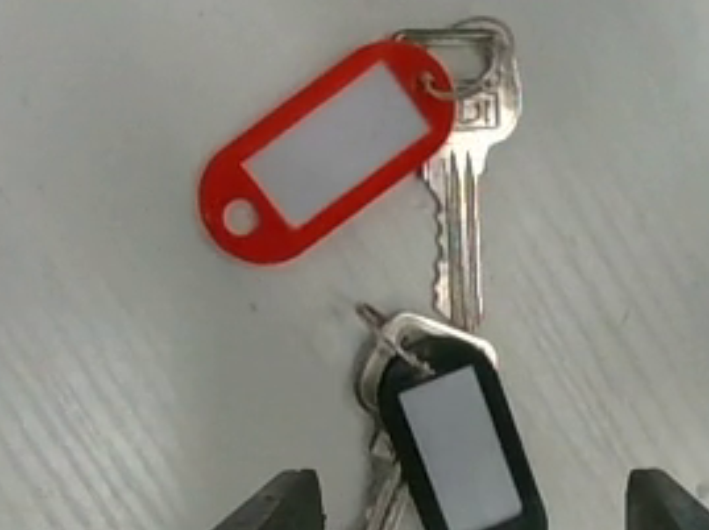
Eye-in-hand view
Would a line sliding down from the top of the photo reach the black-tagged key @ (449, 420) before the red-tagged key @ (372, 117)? No.
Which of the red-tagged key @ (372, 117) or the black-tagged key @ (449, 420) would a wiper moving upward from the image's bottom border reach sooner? The black-tagged key.
